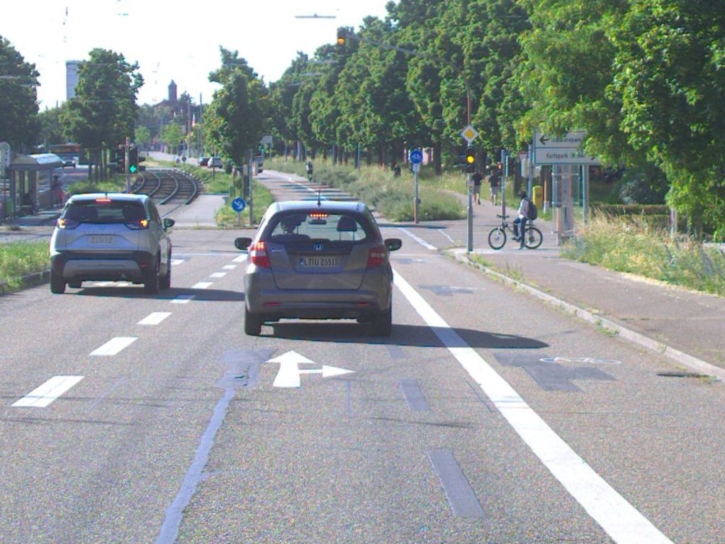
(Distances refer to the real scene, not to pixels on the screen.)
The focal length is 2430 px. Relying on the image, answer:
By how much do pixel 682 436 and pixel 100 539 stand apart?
6065 mm

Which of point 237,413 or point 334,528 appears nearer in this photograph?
point 334,528

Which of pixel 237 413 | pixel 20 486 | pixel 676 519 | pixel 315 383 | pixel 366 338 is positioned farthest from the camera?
pixel 366 338

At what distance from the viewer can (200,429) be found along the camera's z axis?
15756 millimetres

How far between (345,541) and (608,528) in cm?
133

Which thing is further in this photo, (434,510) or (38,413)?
(38,413)

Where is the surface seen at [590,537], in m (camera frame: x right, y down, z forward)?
(1.04, 1.19, 11.02)

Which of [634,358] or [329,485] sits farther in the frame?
[634,358]

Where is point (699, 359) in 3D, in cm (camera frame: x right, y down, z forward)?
(330, 85, 2380)

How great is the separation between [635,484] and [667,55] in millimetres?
25611

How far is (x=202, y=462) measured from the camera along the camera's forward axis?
13790 mm

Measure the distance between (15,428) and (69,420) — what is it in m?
0.79

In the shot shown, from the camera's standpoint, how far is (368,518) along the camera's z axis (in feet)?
37.3

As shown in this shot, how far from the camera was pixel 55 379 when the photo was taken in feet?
64.1

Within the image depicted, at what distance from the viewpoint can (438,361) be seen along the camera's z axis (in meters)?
22.7

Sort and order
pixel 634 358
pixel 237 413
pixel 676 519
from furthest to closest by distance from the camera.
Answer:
pixel 634 358 > pixel 237 413 > pixel 676 519

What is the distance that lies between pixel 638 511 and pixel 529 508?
1.76 feet

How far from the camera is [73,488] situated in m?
12.5

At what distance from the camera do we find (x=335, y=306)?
26.3 meters

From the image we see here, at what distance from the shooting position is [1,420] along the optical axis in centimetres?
1618

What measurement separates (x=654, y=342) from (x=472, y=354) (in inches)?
137

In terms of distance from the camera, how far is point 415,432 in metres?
15.8

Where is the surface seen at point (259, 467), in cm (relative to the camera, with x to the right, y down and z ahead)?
(-57, 107, 1346)
